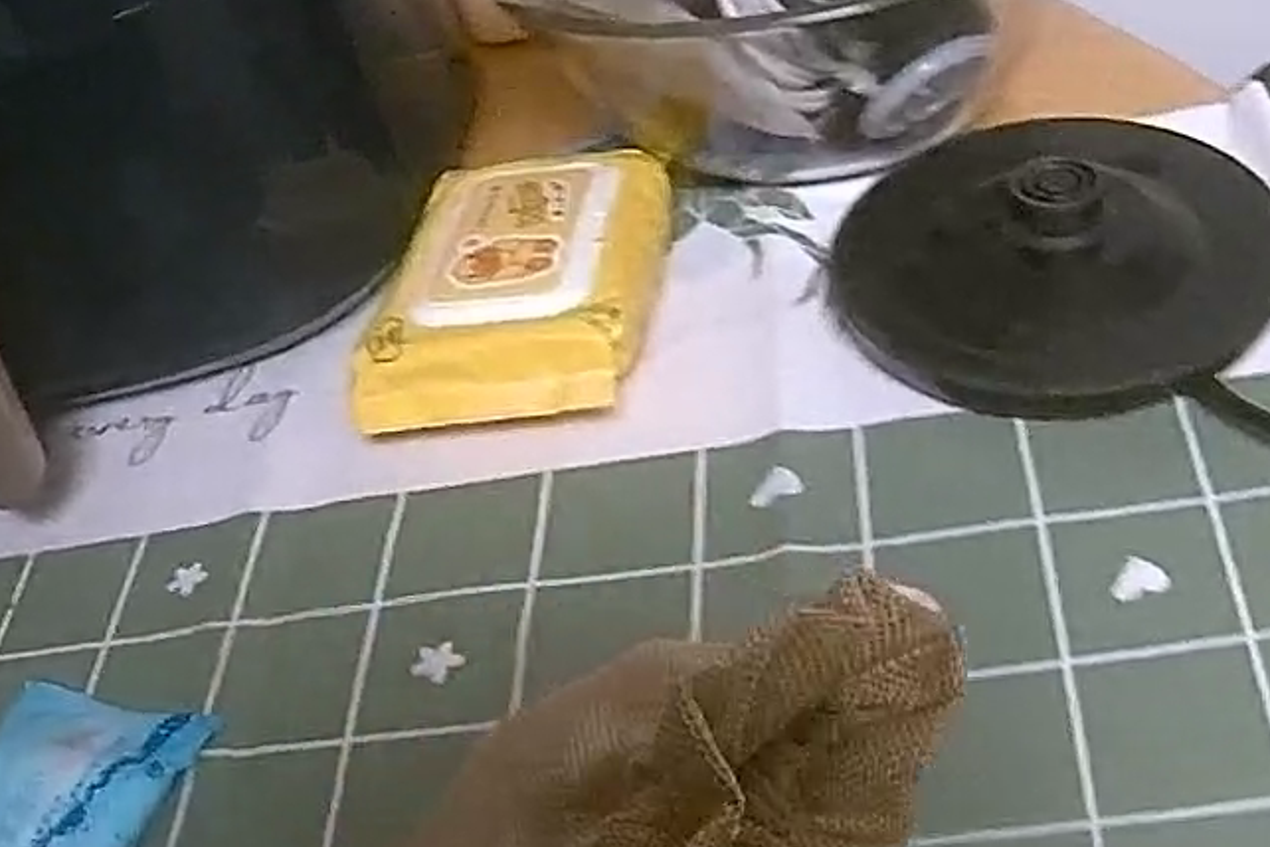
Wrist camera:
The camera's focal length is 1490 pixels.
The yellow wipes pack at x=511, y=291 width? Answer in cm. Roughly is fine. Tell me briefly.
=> Roughly 9 centimeters.
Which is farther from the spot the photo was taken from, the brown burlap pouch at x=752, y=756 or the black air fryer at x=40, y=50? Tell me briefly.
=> The black air fryer, by depth.
